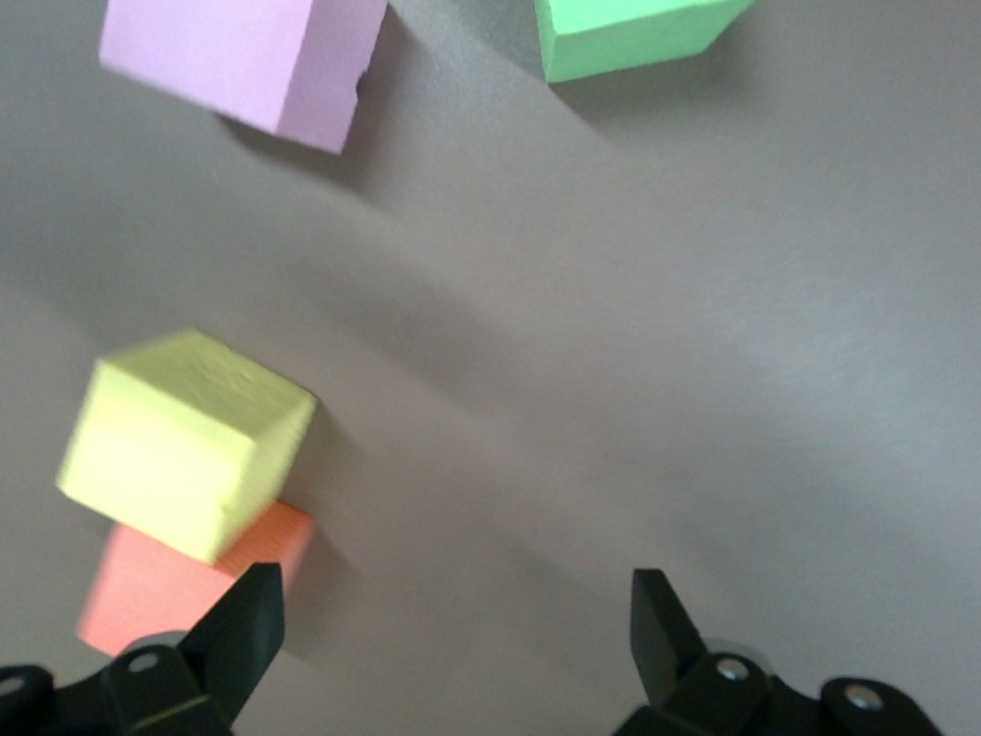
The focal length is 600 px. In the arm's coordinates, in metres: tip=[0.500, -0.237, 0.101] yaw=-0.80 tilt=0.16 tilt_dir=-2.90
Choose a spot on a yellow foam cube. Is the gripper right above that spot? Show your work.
Yellow foam cube: pixel (189, 433)
Spot straight below the gripper: (491, 458)
Gap right in the picture ≈ -0.105 m
Gap up in the picture ≈ 0.030 m
Picture right, in the arm's axes = (cos(yaw), sin(yaw)) = (cos(-0.80), sin(-0.80)) = (0.697, -0.717)
Picture up, in the arm's axes = (-sin(yaw), cos(yaw)) = (0.717, 0.697)
Move = gap right * picture right + gap up * picture up = -0.105 * (0.697, -0.717) + 0.030 * (0.717, 0.697) = (-0.052, 0.096) m
Target = tip + move = (0.500, -0.237) + (-0.052, 0.096) = (0.448, -0.141) m
Length of the move = sqrt((-0.052)^2 + 0.096^2) = 0.109 m
Lined up (within 0.02 m)? 0.109 >= 0.02, so no
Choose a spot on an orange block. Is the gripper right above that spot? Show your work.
Orange block: pixel (150, 589)
Spot straight below the gripper: (491, 458)
Gap right in the picture ≈ -0.133 m
Gap up in the picture ≈ -0.038 m
Picture right, in the arm's axes = (cos(yaw), sin(yaw)) = (cos(-0.80), sin(-0.80)) = (0.697, -0.717)
Picture up, in the arm's axes = (-sin(yaw), cos(yaw)) = (0.717, 0.697)
Move = gap right * picture right + gap up * picture up = -0.133 * (0.697, -0.717) + (-0.038) * (0.717, 0.697) = (-0.120, 0.069) m
Target = tip + move = (0.500, -0.237) + (-0.120, 0.069) = (0.380, -0.168) m
Length of the move = sqrt((-0.120)^2 + 0.069^2) = 0.138 m
Lined up (within 0.02 m)? 0.138 >= 0.02, so no
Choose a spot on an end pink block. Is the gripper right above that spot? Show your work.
End pink block: pixel (278, 65)
Spot straight below the gripper: (491, 458)
Gap right in the picture ≈ -0.058 m
Gap up in the picture ≈ 0.150 m
Picture right, in the arm's axes = (cos(yaw), sin(yaw)) = (cos(-0.80), sin(-0.80)) = (0.697, -0.717)
Picture up, in the arm's axes = (-sin(yaw), cos(yaw)) = (0.717, 0.697)
Move = gap right * picture right + gap up * picture up = -0.058 * (0.697, -0.717) + 0.150 * (0.717, 0.697) = (0.067, 0.146) m
Target = tip + move = (0.500, -0.237) + (0.067, 0.146) = (0.567, -0.091) m
Length of the move = sqrt(0.067^2 + 0.146^2) = 0.161 m
Lined up (within 0.02 m)? 0.161 >= 0.02, so no
